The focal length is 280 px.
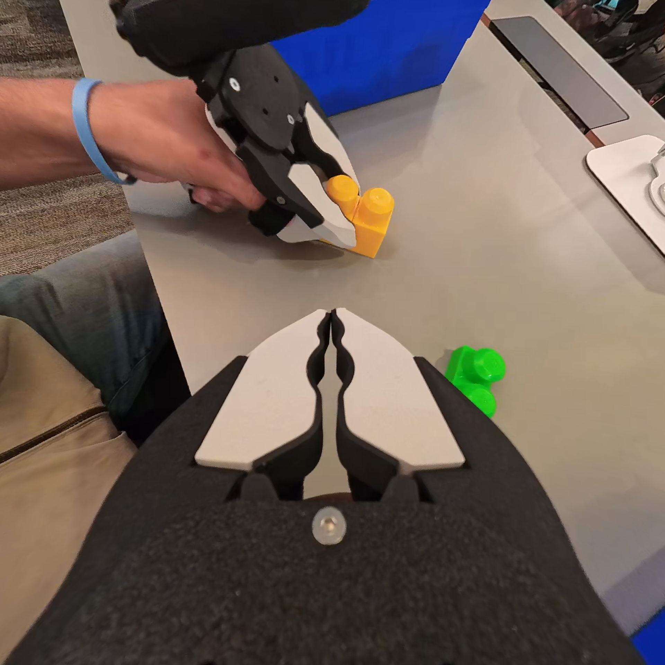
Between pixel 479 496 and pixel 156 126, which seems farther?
pixel 156 126

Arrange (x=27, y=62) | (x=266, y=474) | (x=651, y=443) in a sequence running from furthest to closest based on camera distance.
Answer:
(x=27, y=62) → (x=651, y=443) → (x=266, y=474)

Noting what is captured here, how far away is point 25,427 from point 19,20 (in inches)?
87.61

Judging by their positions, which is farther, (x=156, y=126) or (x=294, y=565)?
(x=156, y=126)

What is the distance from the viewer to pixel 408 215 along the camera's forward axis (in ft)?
0.99

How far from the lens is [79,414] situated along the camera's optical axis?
27.9cm

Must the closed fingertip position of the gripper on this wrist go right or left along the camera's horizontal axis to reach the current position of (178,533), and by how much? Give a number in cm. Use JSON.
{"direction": "left", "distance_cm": 2.6}

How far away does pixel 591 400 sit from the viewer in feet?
0.85

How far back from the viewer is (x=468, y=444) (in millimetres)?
67

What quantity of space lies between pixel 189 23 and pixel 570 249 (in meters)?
0.39

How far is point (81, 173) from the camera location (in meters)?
0.20

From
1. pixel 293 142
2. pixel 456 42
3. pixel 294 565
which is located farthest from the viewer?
pixel 456 42

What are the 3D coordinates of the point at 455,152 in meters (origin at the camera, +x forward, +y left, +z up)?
(0.346, -0.152, 0.224)

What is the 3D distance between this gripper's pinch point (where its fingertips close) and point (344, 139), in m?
0.28

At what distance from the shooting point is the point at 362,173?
0.31 metres

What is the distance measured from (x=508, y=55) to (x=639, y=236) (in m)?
0.34

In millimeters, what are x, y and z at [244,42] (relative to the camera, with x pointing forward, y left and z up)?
(133, 42, 139)

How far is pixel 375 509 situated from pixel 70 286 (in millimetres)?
497

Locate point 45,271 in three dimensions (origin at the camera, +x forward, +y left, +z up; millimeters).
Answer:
(389, 399, 85)

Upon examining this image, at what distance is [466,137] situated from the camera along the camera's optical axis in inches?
14.11

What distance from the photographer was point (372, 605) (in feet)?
0.13

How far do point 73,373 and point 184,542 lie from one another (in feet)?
1.21

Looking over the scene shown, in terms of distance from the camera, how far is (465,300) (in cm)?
27.8

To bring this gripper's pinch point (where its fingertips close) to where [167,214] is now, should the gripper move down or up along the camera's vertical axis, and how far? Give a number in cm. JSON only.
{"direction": "up", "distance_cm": 10.1}

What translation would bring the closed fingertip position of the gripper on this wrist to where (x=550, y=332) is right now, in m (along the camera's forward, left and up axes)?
(0.136, -0.219, -0.009)

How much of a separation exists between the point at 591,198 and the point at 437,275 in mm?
258
